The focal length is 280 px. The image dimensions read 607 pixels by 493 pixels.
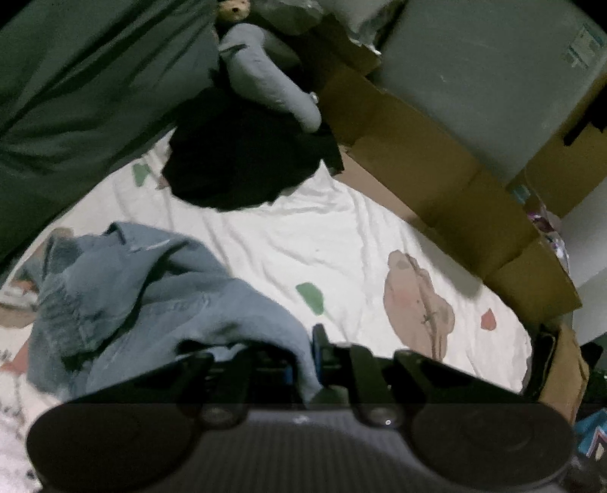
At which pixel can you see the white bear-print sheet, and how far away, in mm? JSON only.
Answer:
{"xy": [304, 243], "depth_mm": 472}

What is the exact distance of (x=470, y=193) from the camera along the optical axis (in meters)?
0.56

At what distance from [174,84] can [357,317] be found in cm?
50.2

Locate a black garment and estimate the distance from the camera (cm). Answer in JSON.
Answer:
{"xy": [243, 163], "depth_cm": 43.2}

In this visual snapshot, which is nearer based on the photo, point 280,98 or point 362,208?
point 280,98

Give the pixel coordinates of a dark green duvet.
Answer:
[76, 95]

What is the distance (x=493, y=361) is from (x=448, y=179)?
17.35 inches

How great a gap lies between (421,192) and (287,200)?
1.220ft

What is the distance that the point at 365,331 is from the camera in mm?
435

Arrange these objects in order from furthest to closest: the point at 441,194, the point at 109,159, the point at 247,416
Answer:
the point at 441,194 → the point at 109,159 → the point at 247,416

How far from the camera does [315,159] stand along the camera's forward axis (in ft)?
1.61

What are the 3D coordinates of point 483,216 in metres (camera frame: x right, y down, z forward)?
(0.440, -0.127, 0.565)

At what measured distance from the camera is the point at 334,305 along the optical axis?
0.44 metres

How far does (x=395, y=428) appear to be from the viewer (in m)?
0.06

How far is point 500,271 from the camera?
59.3 cm

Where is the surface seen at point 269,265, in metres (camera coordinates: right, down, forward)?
(-0.048, -0.005, 0.429)

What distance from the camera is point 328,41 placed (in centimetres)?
49.1

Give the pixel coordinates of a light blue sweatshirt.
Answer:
(144, 288)

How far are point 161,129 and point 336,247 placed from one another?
0.39 m

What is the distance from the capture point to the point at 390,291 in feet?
1.62

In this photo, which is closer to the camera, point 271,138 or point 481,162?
point 271,138

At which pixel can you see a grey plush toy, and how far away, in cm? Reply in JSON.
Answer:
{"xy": [273, 76], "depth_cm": 41.1}
